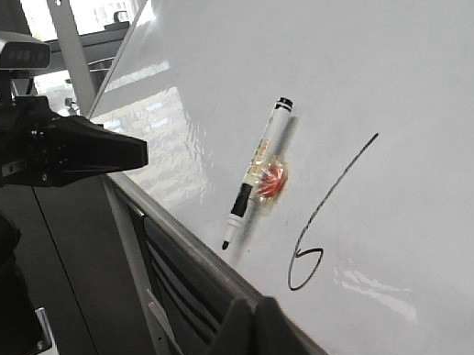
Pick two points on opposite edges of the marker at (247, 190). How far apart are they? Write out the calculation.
Actual size ≈ 13.5 cm
Opposite edges: (223, 247), (287, 99)
Size in pixels = √((287 − 223)² + (247 − 99)²) = 161 px
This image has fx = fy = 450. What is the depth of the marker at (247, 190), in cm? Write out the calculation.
Depth = focal length × actual size / size in pixels = 450 × 13.5 / 161 = 37.7 cm
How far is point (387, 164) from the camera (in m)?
0.302
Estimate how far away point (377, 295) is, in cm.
27.7
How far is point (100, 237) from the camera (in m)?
1.123
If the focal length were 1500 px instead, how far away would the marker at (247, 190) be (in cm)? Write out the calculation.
Depth = focal length × actual size / size in pixels = 1500 × 13.5 / 161 = 125.8 cm
